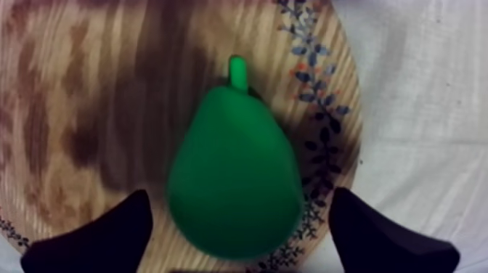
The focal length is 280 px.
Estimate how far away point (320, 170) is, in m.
0.157
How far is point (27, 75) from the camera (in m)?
0.130
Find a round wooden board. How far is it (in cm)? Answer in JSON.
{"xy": [87, 109], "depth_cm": 14.2}
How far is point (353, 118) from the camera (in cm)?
14.4
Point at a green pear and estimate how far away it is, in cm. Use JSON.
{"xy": [233, 181], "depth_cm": 10.8}
